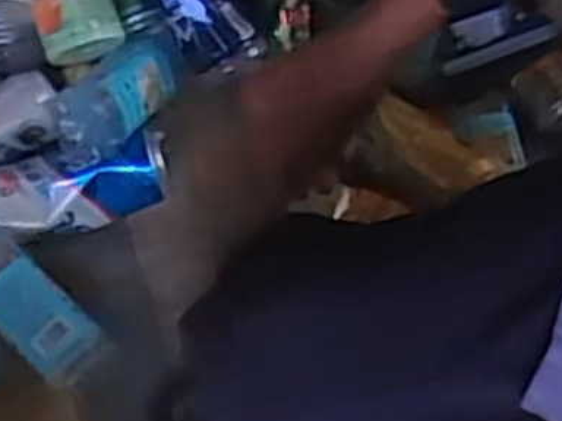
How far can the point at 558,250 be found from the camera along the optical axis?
0.42 meters

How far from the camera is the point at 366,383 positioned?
41.0cm

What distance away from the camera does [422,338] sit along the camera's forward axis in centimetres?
41.2

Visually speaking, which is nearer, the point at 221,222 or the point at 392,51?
the point at 392,51

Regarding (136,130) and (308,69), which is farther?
(136,130)

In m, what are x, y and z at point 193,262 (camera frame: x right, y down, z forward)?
(-0.076, 0.045, 0.915)

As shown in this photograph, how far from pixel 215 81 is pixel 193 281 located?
0.574 feet

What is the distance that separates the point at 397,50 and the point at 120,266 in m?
0.42

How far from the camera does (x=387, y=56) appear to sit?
584mm

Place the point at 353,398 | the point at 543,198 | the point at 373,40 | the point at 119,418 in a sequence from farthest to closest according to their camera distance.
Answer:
the point at 119,418
the point at 373,40
the point at 543,198
the point at 353,398

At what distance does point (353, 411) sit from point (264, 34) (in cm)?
56.2

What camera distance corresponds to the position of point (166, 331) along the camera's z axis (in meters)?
0.91

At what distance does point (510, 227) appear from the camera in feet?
1.43

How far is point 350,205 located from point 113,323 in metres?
0.23

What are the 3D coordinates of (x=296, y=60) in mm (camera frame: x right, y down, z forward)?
(9, -88, 608)

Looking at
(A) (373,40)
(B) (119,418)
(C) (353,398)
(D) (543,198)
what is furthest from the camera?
(B) (119,418)

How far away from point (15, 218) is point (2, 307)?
0.283 ft

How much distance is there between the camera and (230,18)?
0.91 meters

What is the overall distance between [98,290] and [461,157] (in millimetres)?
339

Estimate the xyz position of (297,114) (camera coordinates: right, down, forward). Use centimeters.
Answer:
(1.0, -5.6, 60.4)

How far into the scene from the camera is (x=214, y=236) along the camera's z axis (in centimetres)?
91.9

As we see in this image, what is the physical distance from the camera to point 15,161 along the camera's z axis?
929 millimetres

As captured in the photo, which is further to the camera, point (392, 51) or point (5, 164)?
point (5, 164)
